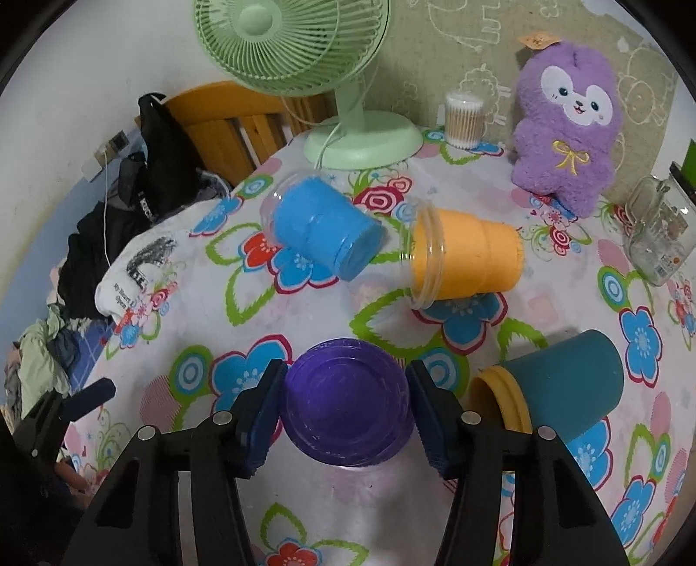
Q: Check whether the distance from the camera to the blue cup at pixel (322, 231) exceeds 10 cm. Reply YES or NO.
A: YES
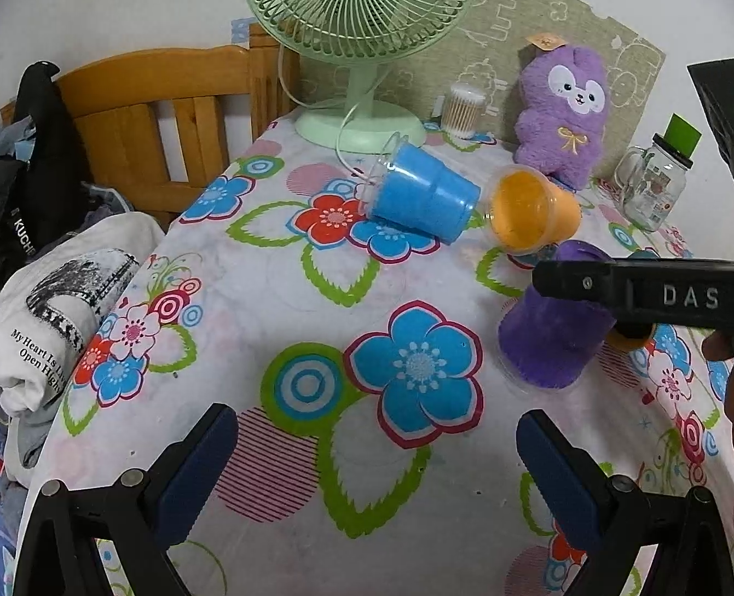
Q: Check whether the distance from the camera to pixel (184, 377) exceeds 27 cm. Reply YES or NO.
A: NO
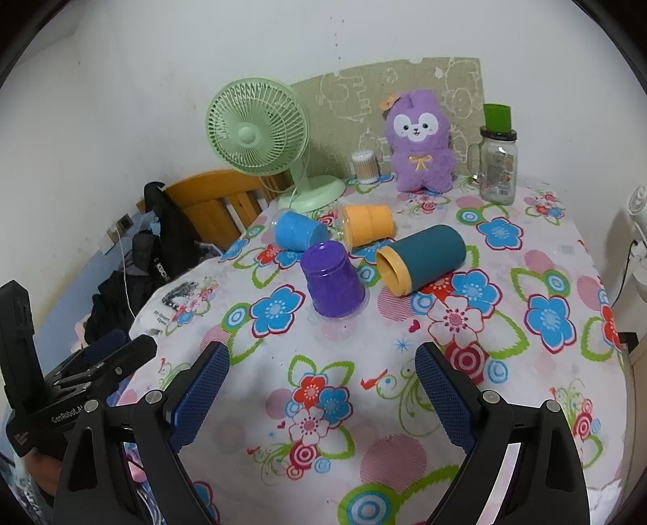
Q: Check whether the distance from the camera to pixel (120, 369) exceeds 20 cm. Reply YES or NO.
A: NO
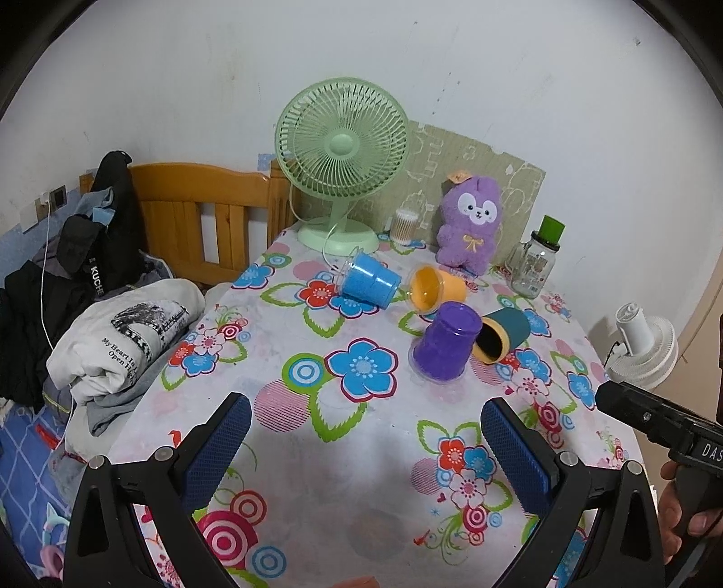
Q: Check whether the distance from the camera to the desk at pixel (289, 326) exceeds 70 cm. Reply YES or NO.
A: NO
